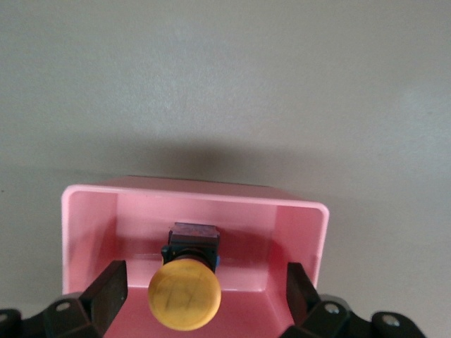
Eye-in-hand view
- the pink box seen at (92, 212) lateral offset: Left by 7 centimeters.
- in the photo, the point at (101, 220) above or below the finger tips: Above.
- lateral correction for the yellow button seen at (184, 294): Left by 1 centimeter.
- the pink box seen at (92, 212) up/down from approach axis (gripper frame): Up by 3 centimeters.
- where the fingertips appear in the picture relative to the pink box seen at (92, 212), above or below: Below.
